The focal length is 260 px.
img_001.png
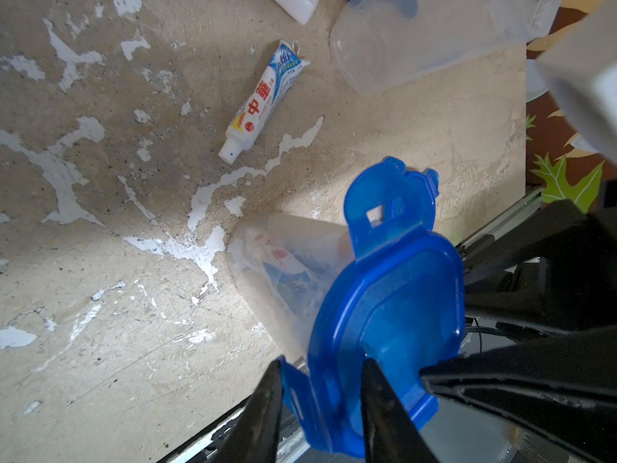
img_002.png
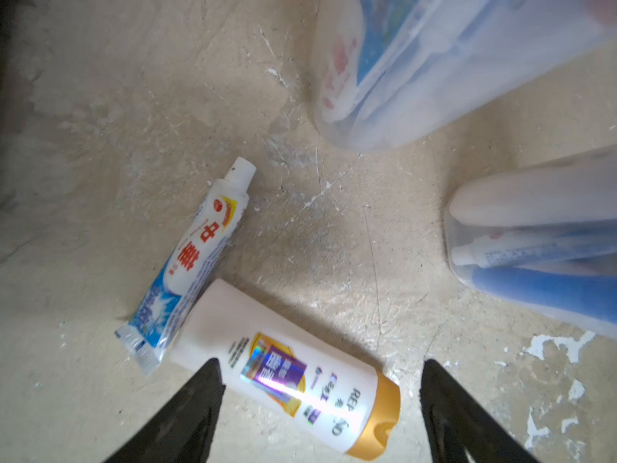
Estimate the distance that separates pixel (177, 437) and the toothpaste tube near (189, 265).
6.9 cm.
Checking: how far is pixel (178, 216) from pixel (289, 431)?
13.0 cm.
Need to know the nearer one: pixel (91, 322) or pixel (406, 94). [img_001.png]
Pixel (91, 322).
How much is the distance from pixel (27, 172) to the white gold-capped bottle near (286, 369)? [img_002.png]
15.2 cm.
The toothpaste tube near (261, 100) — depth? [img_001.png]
18.4 cm.
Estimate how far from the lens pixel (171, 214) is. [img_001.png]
18.5 cm.
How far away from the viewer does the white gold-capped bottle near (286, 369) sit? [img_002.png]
12.8 cm.
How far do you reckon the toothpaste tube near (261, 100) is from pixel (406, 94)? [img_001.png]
17.6 cm.
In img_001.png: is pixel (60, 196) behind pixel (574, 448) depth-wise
Yes.
